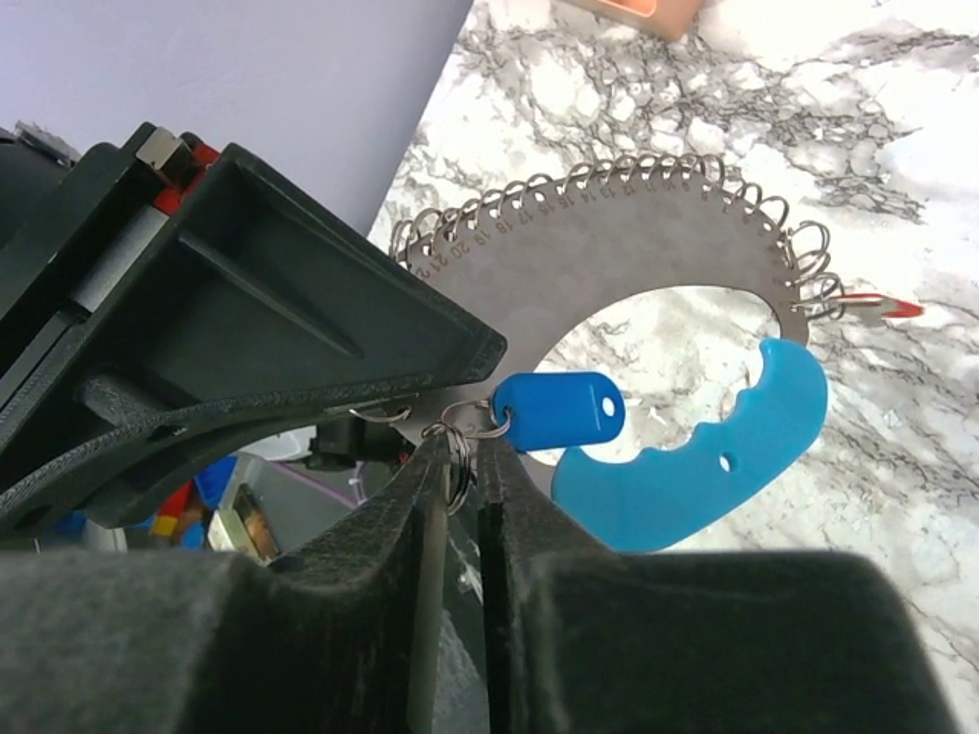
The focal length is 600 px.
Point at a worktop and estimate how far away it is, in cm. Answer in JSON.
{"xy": [918, 138], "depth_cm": 35.7}
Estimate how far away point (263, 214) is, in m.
0.15
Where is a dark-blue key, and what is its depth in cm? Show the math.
Position in the image: (559, 415)
Opposite edges: (493, 412), (624, 412)
Apparent span = 624 − 493 = 131 px
Real span ≈ 3.8 cm
Distance = focal length × real span ÷ apparent span = 600 × 3.8 ÷ 131 = 17.4 cm
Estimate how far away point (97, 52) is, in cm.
57.7
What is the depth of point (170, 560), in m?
0.03
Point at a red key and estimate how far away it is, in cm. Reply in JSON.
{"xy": [878, 306], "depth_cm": 36.2}
